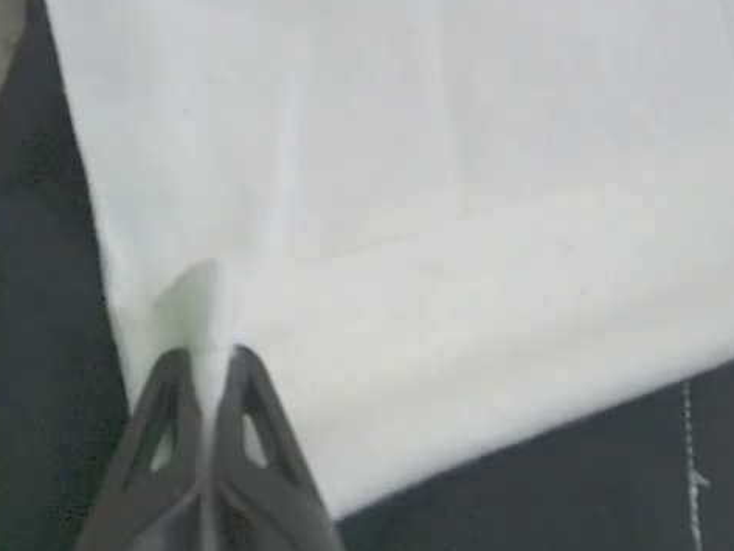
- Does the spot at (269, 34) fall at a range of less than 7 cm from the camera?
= no
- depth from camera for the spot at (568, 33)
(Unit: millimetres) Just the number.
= 189
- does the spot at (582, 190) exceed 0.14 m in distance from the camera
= yes
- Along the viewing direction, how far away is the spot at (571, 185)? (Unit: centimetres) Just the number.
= 18.1
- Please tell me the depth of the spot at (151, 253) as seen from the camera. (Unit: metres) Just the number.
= 0.134
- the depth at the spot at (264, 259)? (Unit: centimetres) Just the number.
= 14.4
